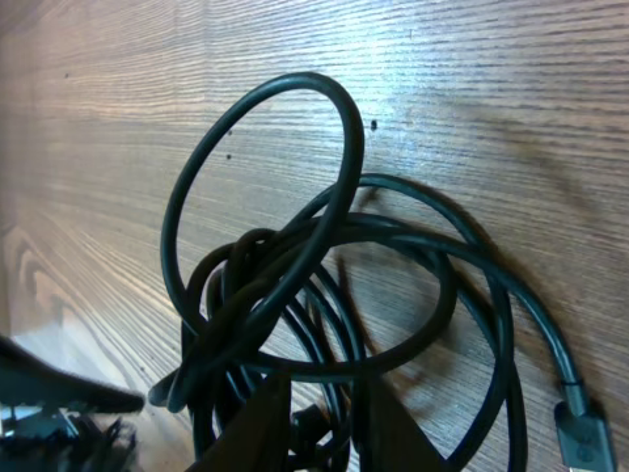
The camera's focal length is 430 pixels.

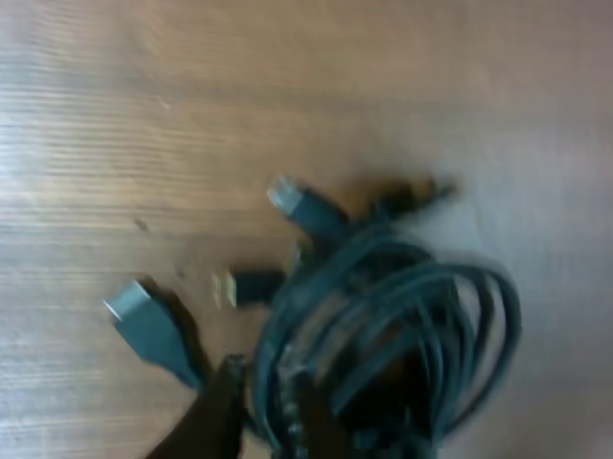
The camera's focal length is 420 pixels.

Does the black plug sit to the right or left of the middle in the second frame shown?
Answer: left
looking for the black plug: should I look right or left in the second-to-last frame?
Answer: right
